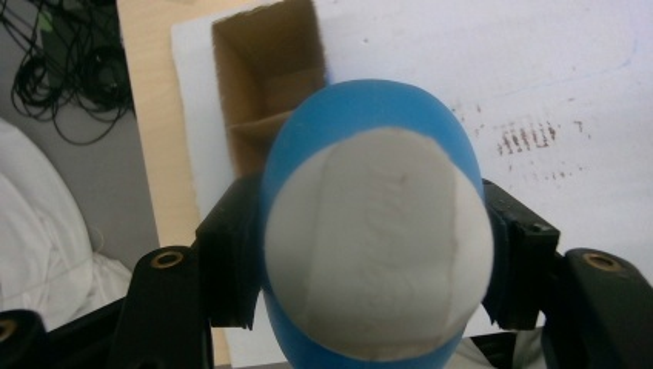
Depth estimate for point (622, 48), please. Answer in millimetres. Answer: roughly 410 millimetres
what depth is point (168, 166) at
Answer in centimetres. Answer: roughly 50.0 centimetres
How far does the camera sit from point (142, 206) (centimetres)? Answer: roughly 119.1 centimetres
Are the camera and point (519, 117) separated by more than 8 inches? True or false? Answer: true
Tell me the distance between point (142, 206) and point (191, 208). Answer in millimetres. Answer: roughly 837 millimetres
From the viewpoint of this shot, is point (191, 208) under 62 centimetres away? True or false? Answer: true
